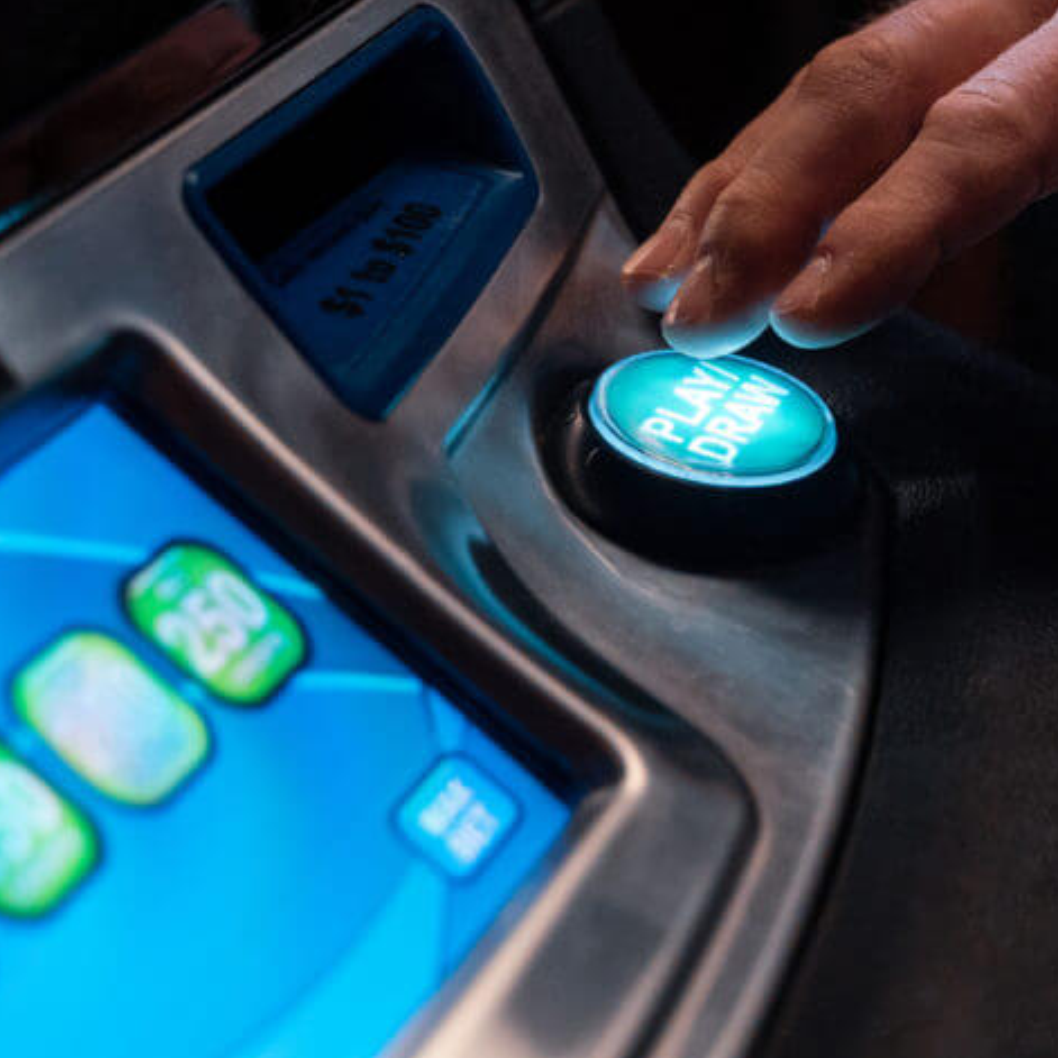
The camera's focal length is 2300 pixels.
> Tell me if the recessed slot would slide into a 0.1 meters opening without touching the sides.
Yes.
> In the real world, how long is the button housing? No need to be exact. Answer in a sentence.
It's about 0.05 meters long.
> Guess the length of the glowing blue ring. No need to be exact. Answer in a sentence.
I'd guess 0.04 meters.
